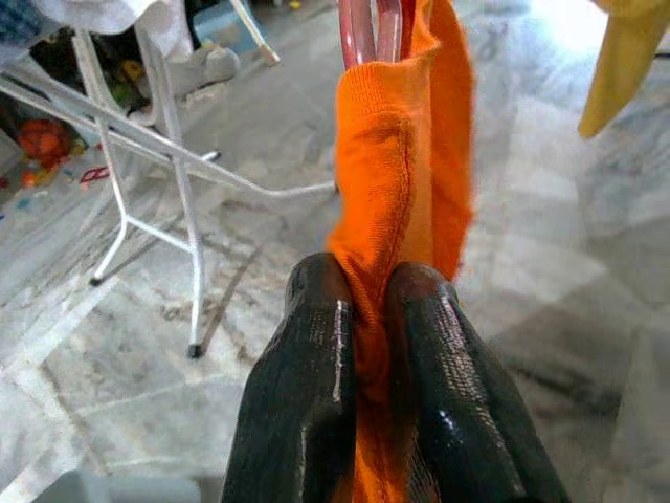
how far away is the spot at pixel (370, 261) from the camera in this shot
82 mm

Estimate the true distance between the spot at pixel (573, 187) and the spot at pixel (398, 283).
1037 mm

Is the spot at pixel (89, 403) farther from the camera than the spot at pixel (134, 250), or is it the other way around?
The spot at pixel (134, 250)

